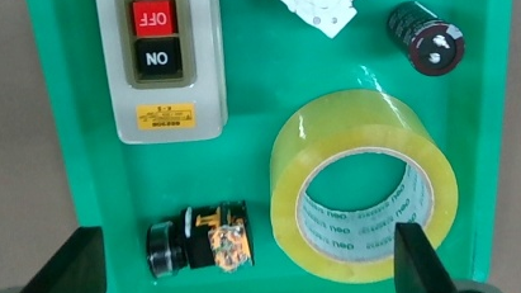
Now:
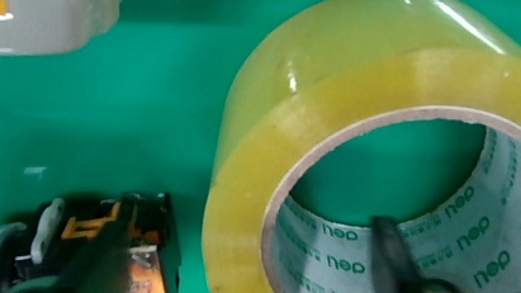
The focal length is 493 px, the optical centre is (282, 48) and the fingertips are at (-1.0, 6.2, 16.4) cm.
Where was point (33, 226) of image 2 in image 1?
[180, 221]
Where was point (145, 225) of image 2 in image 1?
[235, 216]
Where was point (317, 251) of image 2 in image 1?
[324, 223]
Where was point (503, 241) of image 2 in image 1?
[414, 208]
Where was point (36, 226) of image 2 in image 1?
[183, 220]
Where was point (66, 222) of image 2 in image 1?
[196, 218]
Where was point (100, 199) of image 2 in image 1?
[209, 206]
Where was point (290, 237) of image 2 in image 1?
[310, 216]
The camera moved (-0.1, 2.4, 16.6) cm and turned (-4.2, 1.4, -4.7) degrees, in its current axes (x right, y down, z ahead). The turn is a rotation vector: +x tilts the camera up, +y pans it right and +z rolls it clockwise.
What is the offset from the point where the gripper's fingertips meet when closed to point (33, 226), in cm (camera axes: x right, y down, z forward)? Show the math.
In image 1: (180, 221)
Lens distortion: small
Without the rotation = (180, 221) rotated by (4.2, -1.4, 4.7) degrees = (158, 173)
Parallax in x = 158 - 33 = 125 px
Pixels from centre = 158 - 282 = -124 px
Depth = (focal length * move right - pixels from centre * move ahead) / parallax = (493 * (-0.1) - (-124) * 16.6) / 125 = (-49.3 - (-2058.4)) / 125 = 2009.1 / 125 = 16.1 cm
Right of the camera = (x - centre x) * depth / focal length = (33 - 282) * 16.1 / 493 = -8.1 cm
Down from the camera = (y - centre y) * depth / focal length = (226 - 48) * 16.1 / 493 = 5.8 cm
Offset = (right, down, depth) - fingertips = (-8.1, 5.8, 16.1) - (-1.0, 6.2, 16.4) = (-7.1, -0.4, -0.3) cm
Would the fingertips close on that exact spot? no
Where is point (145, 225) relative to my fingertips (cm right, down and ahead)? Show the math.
In image 1: (235, 216)
Lens distortion: small
Without the rotation = (235, 216) rotated by (4.2, -1.4, 4.7) degrees = (212, 172)
Parallax in x = 212 - 145 = 67 px
Pixels from centre = 212 - 282 = -70 px
Depth = (focal length * move right - pixels from centre * move ahead) / parallax = (493 * (-0.1) - (-70) * 16.6) / 67 = (-49.3 - (-1162)) / 67 = 1112.7 / 67 = 16.6 cm
Right of the camera = (x - centre x) * depth / focal length = (145 - 282) * 16.6 / 493 = -4.6 cm
Down from the camera = (y - centre y) * depth / focal length = (225 - 48) * 16.6 / 493 = 6.0 cm
Offset = (right, down, depth) - fingertips = (-4.6, 6.0, 16.6) - (-1.0, 6.2, 16.4) = (-3.6, -0.2, 0.2) cm
Would the fingertips close on that exact spot? maybe
